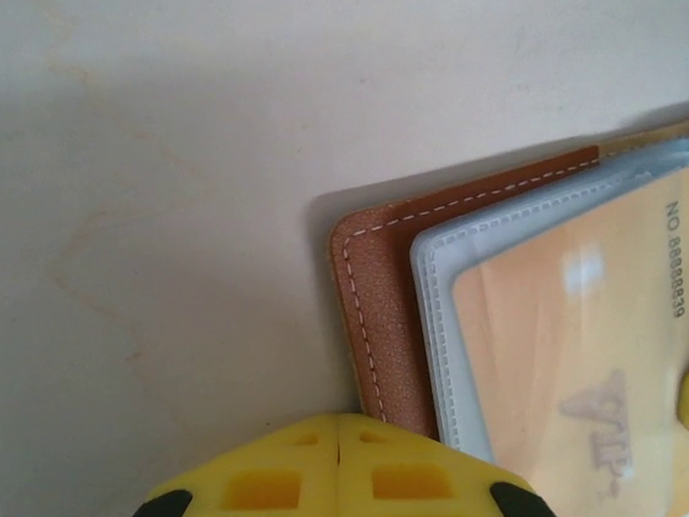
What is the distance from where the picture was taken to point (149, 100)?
0.064 metres

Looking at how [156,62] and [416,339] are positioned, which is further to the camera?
[416,339]

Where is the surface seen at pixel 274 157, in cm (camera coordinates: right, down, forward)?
(-1.0, -1.5, 7.1)

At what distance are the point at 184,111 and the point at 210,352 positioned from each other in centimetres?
3.7

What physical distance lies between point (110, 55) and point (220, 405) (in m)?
0.054

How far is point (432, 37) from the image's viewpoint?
0.075m

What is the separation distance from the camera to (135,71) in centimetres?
6.2

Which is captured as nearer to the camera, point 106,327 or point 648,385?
point 106,327

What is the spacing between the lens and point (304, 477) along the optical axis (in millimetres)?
67

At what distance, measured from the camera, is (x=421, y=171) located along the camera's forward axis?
8.0 cm

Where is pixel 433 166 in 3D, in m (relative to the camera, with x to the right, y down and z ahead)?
(0.015, -0.015, 0.080)

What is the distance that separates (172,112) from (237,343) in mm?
36

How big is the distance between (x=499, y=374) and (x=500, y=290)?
0.015m

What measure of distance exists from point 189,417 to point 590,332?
0.237ft

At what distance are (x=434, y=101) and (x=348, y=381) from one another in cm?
4.9

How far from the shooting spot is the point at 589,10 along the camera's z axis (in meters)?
0.083

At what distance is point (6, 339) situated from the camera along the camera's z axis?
0.214 feet

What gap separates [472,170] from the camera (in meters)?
0.083

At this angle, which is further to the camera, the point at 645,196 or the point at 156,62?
the point at 645,196

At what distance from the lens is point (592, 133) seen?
0.089 m

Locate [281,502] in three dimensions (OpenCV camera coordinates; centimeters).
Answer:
(-0.9, 3.5, 6.9)
